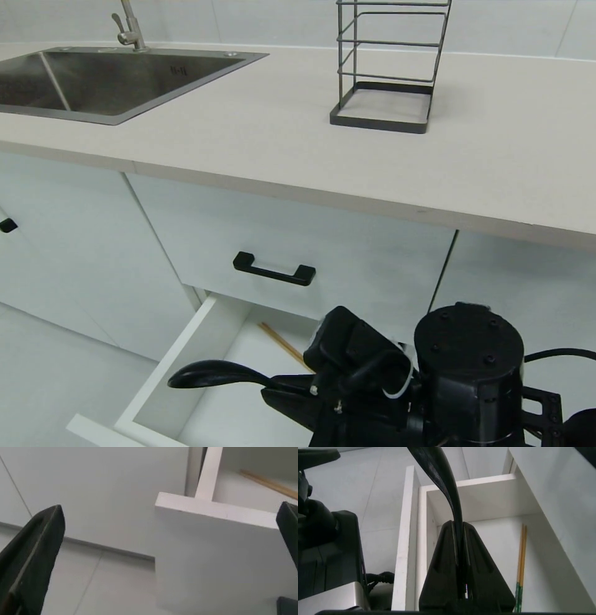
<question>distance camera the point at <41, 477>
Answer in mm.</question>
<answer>About 538 millimeters.</answer>
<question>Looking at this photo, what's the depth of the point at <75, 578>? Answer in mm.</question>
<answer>About 685 millimeters.</answer>
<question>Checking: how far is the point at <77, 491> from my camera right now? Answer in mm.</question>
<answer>About 538 millimeters.</answer>
